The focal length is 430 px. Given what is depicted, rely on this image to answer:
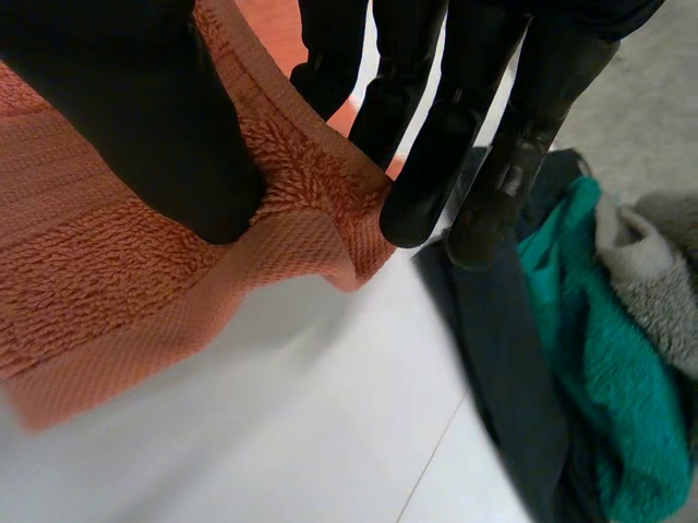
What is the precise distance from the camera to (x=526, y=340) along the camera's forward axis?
0.747 feet

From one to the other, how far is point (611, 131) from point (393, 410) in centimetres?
52.3

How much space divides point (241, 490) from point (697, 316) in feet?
0.662

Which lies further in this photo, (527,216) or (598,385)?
(527,216)

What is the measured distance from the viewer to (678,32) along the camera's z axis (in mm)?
475

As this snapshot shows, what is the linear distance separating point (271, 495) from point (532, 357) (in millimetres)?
151

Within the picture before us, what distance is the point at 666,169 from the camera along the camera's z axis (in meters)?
0.532

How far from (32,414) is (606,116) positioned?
0.639m

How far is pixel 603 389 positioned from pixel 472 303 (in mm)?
74

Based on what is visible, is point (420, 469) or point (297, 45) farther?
point (297, 45)

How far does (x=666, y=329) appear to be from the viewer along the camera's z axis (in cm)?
19.2

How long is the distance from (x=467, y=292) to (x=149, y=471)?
17.2cm

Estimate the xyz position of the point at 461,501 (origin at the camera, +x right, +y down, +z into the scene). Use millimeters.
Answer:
(58, 122, 214)

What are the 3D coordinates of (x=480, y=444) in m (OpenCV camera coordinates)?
(0.075, 0.104, 0.238)

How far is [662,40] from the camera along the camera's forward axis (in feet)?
1.592

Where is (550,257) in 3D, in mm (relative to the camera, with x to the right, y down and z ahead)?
(120, 0, 252)

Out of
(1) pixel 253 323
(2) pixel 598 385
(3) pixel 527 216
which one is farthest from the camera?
(3) pixel 527 216

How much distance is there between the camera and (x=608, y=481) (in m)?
0.237

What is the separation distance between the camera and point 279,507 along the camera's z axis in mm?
154

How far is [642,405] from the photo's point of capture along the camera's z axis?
20.5cm

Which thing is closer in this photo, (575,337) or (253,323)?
(253,323)

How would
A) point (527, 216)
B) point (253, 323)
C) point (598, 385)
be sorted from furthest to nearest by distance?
point (527, 216) > point (598, 385) > point (253, 323)

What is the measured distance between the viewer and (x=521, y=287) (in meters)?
0.225
